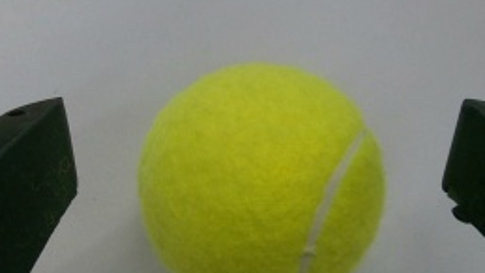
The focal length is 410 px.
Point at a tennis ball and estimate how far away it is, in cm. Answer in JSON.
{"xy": [259, 172], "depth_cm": 8.3}
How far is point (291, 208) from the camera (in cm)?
8.3
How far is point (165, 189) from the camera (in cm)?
9.1
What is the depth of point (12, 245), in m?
0.071
